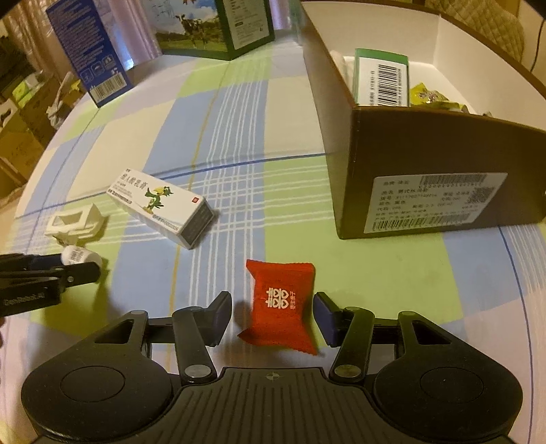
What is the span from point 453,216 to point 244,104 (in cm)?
27.3

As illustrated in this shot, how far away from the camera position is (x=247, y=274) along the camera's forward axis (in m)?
0.19

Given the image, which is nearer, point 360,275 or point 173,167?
point 360,275

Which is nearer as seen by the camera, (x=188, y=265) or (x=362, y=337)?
(x=362, y=337)

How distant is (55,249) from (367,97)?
35.6 centimetres

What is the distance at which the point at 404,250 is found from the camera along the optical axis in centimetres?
18.0

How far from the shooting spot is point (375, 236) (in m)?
0.19

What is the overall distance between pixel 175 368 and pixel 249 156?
0.20m

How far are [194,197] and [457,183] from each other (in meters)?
0.19

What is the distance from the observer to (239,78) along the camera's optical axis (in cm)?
34.0

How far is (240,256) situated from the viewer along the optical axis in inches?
7.81

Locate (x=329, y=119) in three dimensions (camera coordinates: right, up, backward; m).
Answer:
(0.041, 0.086, -0.169)

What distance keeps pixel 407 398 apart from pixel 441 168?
0.12 metres

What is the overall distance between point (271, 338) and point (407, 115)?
14.2 cm

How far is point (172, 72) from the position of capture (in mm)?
404

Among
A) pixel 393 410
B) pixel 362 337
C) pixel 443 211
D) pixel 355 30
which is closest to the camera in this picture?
pixel 393 410

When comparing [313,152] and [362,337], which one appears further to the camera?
[313,152]

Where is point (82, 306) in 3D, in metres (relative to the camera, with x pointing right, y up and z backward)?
(-0.188, -0.069, -0.195)

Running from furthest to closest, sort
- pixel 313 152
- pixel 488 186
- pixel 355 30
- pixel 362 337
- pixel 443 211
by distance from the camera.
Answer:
pixel 355 30 → pixel 313 152 → pixel 443 211 → pixel 488 186 → pixel 362 337

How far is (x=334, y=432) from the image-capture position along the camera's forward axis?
38mm

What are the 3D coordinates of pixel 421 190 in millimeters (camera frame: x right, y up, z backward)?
(89, 28, -133)

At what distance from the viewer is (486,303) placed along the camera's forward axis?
145mm

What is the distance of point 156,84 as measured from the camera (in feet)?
1.28
